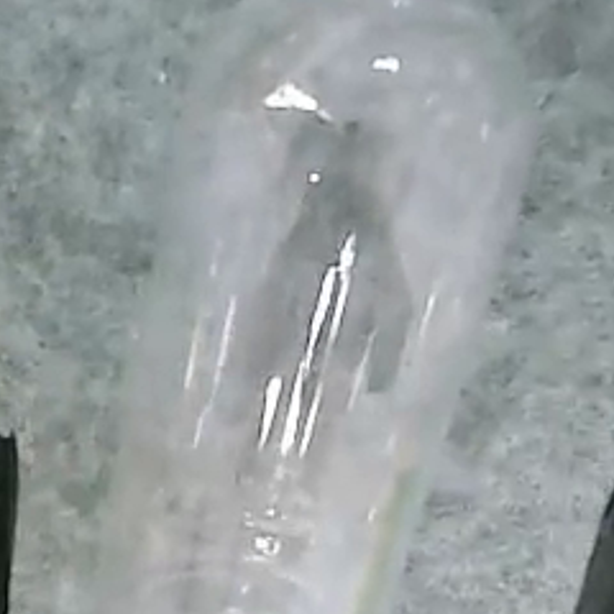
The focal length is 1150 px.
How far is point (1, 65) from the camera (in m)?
0.159
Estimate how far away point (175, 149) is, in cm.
16.4
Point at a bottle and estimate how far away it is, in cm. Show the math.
Pixel: (346, 185)
Endpoints: (159, 250), (478, 321)
Span in the image = sqrt((478 - 159)**2 + (321 - 250)**2) = 327 px
Real span ~ 5.0 cm
Distance = focal length * real span / span in the image = 1150 * 5.0 / 327 = 17.6 cm
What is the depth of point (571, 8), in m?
0.159
